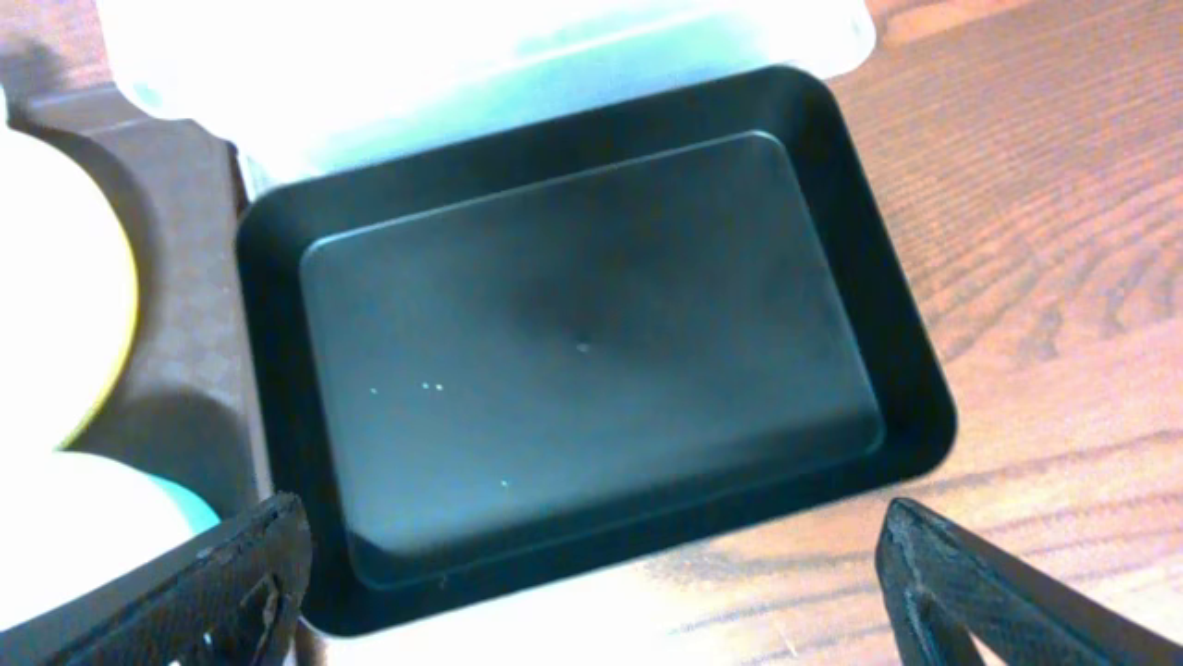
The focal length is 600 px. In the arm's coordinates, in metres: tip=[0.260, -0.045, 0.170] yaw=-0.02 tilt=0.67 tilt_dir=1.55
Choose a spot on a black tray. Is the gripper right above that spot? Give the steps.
Black tray: at (597, 363)
Spot straight below the gripper: (588, 504)
Gap right in the image: about 0.004 m
Gap up in the image: about 0.063 m
Image right, in the arm's axes = (cos(yaw), sin(yaw)) = (cos(-0.02), sin(-0.02)) = (1.000, -0.020)
Image up, in the arm's axes = (-sin(yaw), cos(yaw)) = (0.020, 1.000)
Move = gap right * image right + gap up * image up = 0.004 * (1.000, -0.020) + 0.063 * (0.020, 1.000) = (0.005, 0.063) m
New position = tip + move = (0.260, -0.045) + (0.005, 0.063) = (0.265, 0.018) m
Distance to move = sqrt(0.005^2 + 0.063^2) = 0.063 m
Lined up (within 0.02 m)? 0.063 >= 0.02, so no
